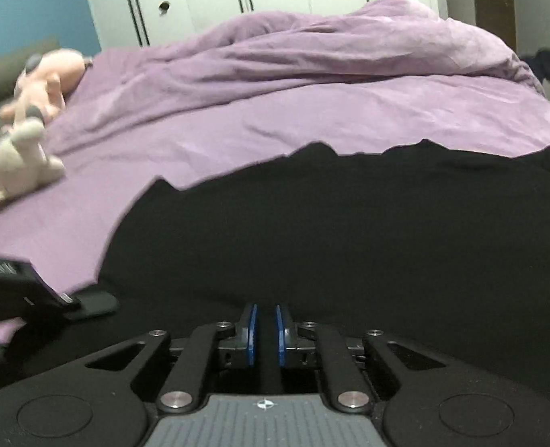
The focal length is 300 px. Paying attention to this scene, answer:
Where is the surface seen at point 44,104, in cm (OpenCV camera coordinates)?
(-74.5, -40.5, 70.2)

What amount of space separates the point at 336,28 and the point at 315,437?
0.767 metres

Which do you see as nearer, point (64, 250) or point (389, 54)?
point (64, 250)

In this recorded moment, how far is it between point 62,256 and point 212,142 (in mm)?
258

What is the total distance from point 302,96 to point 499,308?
19.76 inches

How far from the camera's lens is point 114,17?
158.3cm

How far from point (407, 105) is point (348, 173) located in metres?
0.256

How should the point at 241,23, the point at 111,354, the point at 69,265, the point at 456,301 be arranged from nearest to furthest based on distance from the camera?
the point at 111,354
the point at 456,301
the point at 69,265
the point at 241,23

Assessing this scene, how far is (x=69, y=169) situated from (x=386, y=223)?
23.79 inches

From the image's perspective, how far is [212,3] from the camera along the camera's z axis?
60.79 inches

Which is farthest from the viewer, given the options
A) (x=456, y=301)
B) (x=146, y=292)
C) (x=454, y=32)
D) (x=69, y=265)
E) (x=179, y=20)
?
(x=179, y=20)

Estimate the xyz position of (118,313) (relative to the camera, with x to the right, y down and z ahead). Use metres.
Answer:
(-0.101, 0.057, 0.168)

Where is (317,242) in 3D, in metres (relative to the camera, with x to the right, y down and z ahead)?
(0.028, 0.012, 0.196)

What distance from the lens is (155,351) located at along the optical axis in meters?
0.074

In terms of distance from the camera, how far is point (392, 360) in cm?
6.8

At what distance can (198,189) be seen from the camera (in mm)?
277

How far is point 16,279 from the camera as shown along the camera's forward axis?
110 mm

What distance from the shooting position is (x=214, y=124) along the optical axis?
19.34 inches

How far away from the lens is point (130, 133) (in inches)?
23.10

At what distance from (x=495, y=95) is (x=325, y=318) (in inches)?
22.80

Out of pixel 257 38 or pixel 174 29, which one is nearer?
pixel 257 38

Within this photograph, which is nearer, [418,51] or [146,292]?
[146,292]

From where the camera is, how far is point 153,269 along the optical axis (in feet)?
0.673
